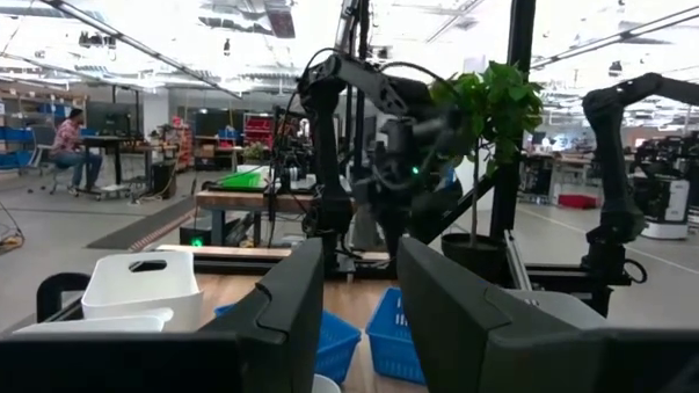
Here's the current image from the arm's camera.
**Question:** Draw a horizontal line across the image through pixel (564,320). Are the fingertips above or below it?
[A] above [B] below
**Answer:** A

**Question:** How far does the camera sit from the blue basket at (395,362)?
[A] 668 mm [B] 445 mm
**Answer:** B

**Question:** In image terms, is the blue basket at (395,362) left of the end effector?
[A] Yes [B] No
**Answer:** B

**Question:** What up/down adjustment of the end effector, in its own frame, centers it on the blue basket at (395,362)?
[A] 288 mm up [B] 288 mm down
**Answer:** B

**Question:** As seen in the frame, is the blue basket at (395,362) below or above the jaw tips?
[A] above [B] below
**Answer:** B

